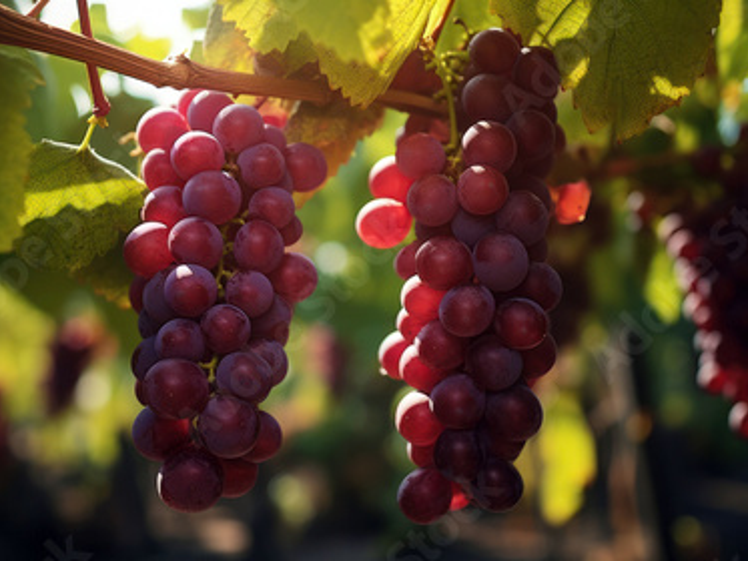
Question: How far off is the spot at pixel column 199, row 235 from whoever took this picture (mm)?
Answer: 314mm

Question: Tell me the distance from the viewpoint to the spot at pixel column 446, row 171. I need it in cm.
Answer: 34.2cm

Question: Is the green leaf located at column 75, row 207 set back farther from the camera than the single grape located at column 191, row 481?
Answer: Yes

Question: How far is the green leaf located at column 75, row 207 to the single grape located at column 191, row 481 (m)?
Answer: 0.110m

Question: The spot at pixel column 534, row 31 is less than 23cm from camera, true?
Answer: No

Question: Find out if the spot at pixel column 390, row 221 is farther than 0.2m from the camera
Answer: Yes

